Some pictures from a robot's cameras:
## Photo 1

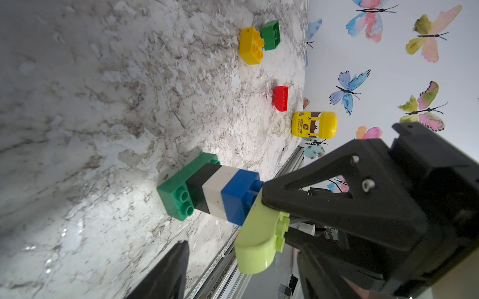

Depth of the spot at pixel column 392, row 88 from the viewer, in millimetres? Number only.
545
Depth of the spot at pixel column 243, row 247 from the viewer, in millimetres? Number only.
94
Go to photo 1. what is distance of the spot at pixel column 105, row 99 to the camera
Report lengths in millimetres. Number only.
110
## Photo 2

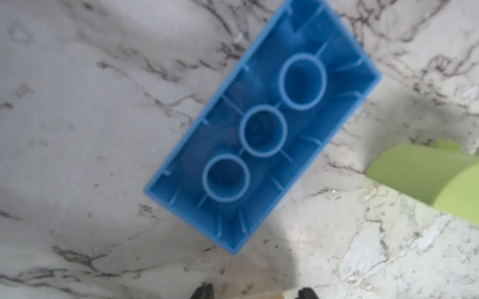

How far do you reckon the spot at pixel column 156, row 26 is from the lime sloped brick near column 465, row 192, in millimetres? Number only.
103
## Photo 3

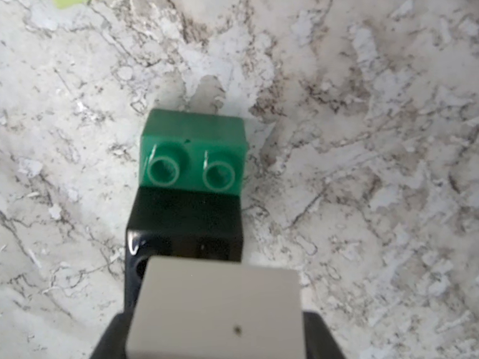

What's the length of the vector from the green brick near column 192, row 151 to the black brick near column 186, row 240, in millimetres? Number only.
23
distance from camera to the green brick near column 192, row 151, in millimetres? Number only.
122
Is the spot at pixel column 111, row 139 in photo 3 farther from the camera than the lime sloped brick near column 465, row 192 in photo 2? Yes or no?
Yes
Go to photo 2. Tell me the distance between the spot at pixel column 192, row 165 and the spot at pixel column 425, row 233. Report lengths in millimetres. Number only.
116
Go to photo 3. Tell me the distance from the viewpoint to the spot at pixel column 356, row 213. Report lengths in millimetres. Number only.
160
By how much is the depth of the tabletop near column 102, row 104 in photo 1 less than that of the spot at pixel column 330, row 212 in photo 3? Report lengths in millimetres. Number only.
50
